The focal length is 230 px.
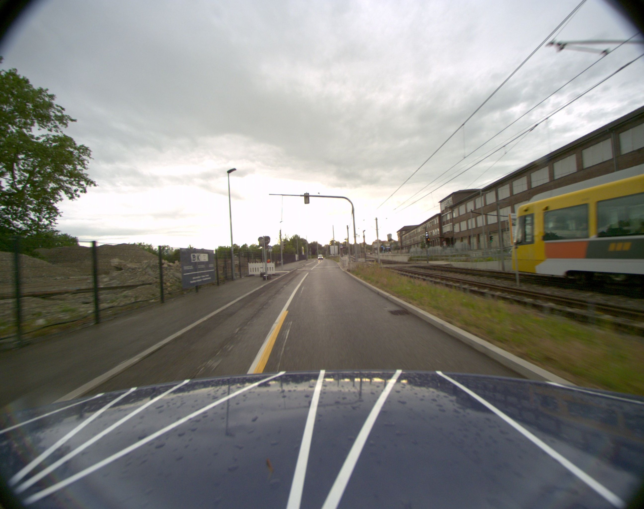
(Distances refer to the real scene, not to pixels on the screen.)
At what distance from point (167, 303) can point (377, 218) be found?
1286 inches

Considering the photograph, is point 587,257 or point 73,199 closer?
point 587,257

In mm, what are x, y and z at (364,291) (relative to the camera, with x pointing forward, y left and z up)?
(10159, -1838, -1555)

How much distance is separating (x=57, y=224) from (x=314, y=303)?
34790 mm

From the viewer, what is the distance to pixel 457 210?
6562 cm

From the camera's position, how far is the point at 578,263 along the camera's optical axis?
306 inches

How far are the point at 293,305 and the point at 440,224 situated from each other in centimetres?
8297

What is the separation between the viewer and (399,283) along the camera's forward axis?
36.0 feet

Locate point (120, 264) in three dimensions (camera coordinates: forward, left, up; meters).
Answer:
(24.75, 22.20, -0.80)

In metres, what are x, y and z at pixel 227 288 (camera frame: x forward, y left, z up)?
(12.48, 5.26, -1.73)

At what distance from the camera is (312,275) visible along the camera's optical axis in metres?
18.8

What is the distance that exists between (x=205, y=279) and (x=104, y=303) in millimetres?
3842

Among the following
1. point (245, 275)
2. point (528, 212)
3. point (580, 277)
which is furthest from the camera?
point (245, 275)

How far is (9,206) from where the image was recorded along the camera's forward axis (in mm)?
22099

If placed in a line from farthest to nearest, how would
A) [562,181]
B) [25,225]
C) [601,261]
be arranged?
[562,181] → [25,225] → [601,261]

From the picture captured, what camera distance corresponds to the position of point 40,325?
16.2 ft

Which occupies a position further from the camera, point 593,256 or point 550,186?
point 550,186

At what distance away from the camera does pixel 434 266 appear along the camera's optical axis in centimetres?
2321

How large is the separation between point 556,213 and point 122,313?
15.5m

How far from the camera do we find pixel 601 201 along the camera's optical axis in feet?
23.2

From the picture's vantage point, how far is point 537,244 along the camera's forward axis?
9.23 metres

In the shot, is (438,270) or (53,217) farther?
(53,217)

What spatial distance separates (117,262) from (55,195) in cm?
894
